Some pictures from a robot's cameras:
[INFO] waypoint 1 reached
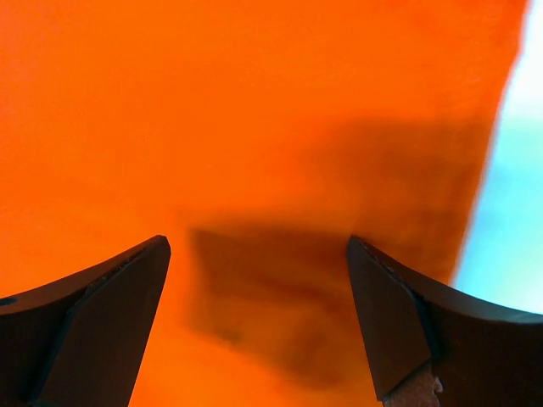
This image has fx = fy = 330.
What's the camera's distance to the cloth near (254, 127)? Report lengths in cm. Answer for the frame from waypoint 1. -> about 14.6 centimetres
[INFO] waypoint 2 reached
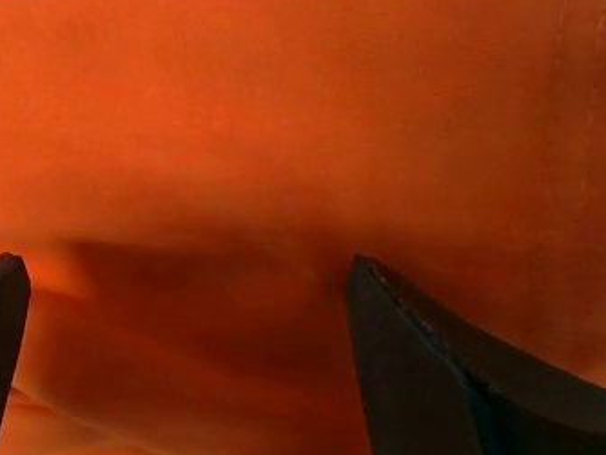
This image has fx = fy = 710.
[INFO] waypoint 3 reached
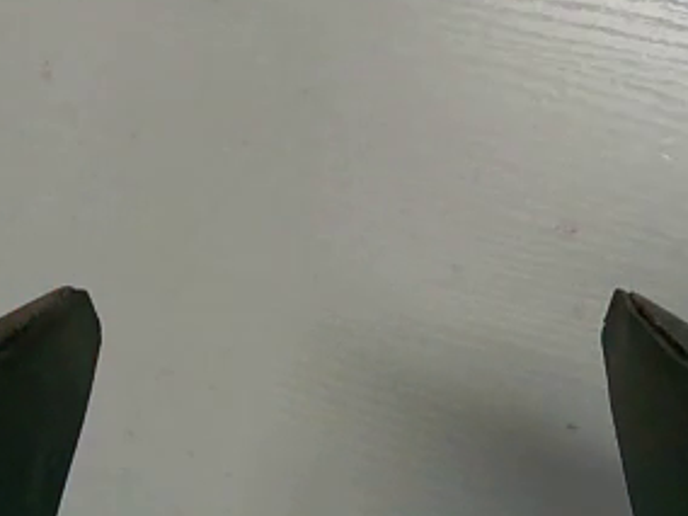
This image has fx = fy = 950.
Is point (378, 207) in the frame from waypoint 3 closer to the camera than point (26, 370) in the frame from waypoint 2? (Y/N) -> N
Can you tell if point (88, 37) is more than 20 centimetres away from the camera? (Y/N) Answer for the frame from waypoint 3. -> Y
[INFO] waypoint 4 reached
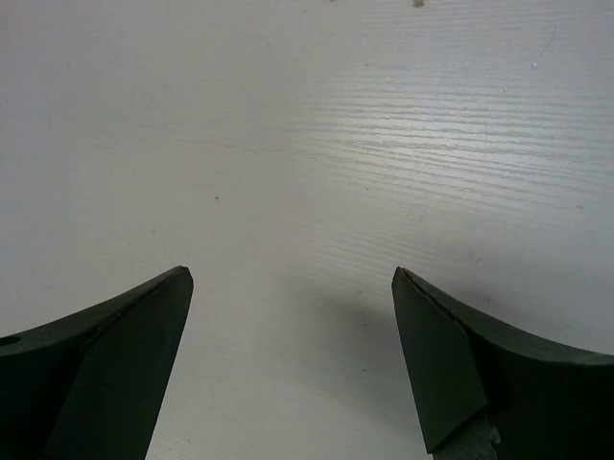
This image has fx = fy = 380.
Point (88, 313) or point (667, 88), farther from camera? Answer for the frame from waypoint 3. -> point (667, 88)
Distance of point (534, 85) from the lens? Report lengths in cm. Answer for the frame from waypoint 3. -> about 24.8 centimetres
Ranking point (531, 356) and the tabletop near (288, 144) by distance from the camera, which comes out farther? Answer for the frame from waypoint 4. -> the tabletop near (288, 144)
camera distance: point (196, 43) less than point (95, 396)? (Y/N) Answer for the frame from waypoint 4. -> N
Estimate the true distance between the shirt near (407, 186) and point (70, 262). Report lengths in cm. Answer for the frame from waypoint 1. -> about 17.9 centimetres
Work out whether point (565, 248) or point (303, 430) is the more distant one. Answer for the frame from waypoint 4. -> point (303, 430)
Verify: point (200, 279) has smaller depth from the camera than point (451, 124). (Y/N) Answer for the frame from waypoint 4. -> N
